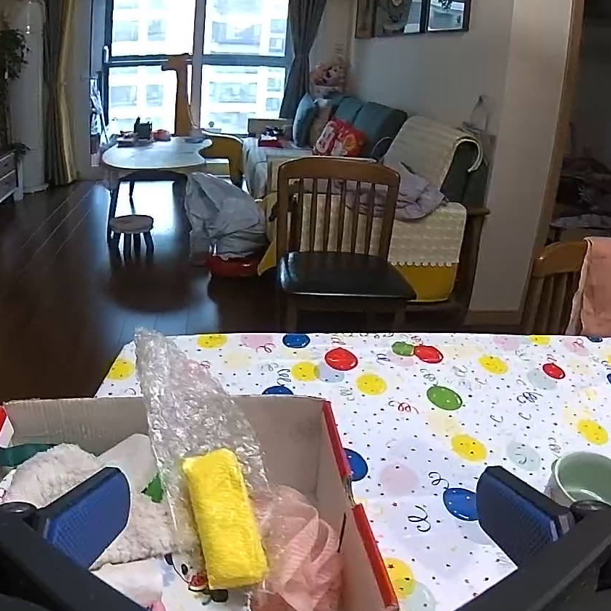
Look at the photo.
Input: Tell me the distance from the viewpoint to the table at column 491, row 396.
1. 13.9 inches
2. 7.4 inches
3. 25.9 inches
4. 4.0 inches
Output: 3. 25.9 inches
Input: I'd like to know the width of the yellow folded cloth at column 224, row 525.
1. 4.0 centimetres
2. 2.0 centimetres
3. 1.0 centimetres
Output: 1. 4.0 centimetres
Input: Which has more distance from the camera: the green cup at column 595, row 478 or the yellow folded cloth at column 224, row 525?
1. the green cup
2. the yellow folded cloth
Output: 1. the green cup
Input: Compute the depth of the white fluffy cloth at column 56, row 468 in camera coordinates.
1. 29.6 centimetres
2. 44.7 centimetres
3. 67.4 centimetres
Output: 1. 29.6 centimetres
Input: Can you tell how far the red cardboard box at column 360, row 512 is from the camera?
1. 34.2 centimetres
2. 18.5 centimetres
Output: 1. 34.2 centimetres
